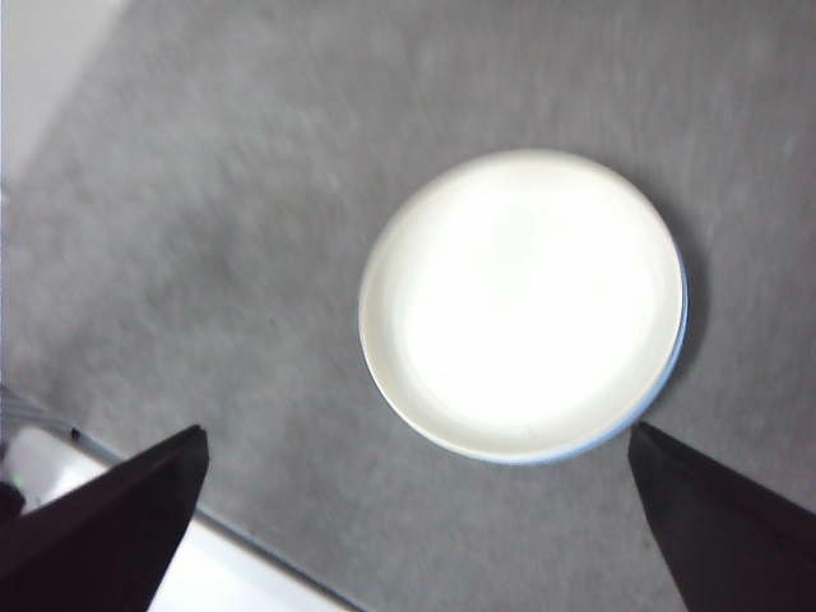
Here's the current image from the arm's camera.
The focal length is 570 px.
how wide is the white plate @ (x=523, y=292), more than 10 cm? Answer: yes
Looking at this photo, what's the depth of the white plate @ (x=523, y=292) in centimetres? Answer: 38.8 cm
